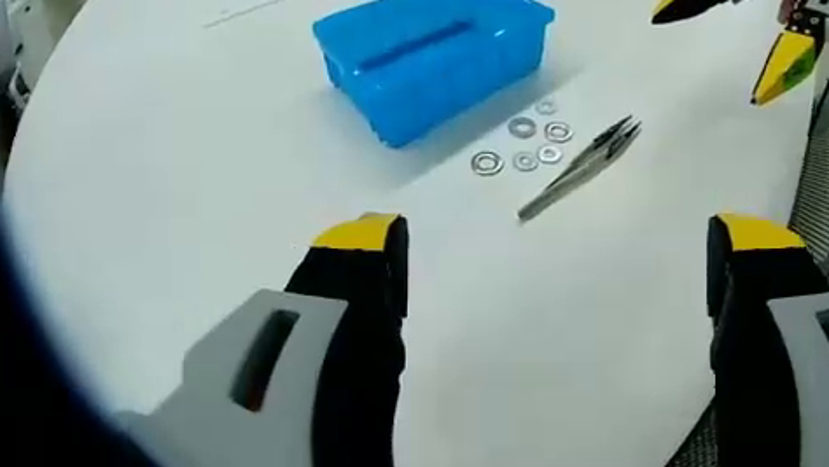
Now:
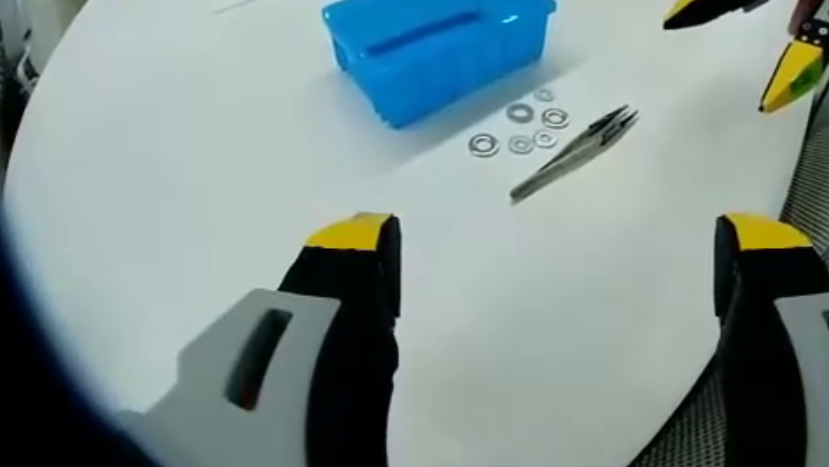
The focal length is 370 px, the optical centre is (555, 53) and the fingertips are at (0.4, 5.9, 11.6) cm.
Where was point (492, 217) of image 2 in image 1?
[497, 235]
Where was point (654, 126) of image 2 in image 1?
[656, 134]
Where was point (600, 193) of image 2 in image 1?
[607, 207]
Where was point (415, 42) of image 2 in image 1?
[409, 56]
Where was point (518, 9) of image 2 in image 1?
[515, 19]
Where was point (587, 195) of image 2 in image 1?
[592, 212]
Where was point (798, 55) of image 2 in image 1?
[789, 45]
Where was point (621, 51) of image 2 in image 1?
[618, 57]
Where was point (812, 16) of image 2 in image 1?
[802, 5]
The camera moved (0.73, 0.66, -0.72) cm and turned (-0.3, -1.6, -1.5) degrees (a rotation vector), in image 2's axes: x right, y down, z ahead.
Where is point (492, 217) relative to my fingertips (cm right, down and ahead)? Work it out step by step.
Same point in image 1: (497, 235)
Lens distortion: too large to triangulate
Depth: about 18.6 cm
Right of the camera: about -3.4 cm
Down from the camera: about 9.0 cm
From the fingertips = (right, down, depth) - fingertips = (-3.4, 9.0, 18.6) - (0.4, 5.9, 11.6) = (-3.8, 3.1, 7.0) cm
Between the fingers? no
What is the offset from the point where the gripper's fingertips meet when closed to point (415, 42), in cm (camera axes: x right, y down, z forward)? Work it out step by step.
Same point in image 1: (409, 56)
Lens distortion: small
With the camera's turn undone = (409, 56) rotated by (0.3, 1.6, 1.5) degrees = (421, 50)
Shift in y = 50 - 42 = 8 px, too small to triangulate
Depth: about 32.1 cm
Right of the camera: about -12.8 cm
Down from the camera: about -0.9 cm
From the fingertips = (right, down, depth) - fingertips = (-12.8, -0.9, 32.1) - (0.4, 5.9, 11.6) = (-13.2, -6.8, 20.5) cm
Between the fingers? no
